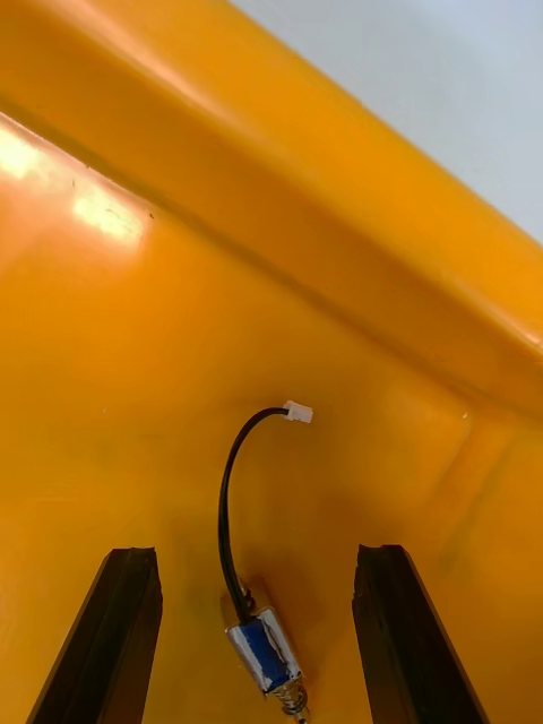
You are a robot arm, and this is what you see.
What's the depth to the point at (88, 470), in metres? 0.129m
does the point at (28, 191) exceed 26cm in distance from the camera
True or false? false
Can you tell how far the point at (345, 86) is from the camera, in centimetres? 13.0cm
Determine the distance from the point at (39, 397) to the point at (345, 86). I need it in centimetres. 12.6cm
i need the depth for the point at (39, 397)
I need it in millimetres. 123mm
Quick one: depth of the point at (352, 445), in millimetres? 146mm
